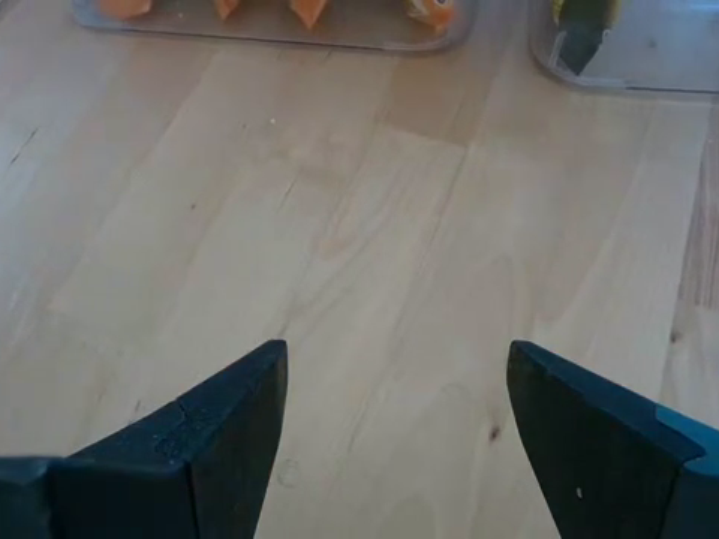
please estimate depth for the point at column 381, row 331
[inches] 7.4
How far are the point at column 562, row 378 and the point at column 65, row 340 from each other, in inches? 7.5
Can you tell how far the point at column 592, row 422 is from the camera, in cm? 7.4
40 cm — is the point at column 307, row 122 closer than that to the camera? yes
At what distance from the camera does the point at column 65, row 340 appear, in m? 0.195
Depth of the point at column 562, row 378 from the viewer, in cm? 8.4
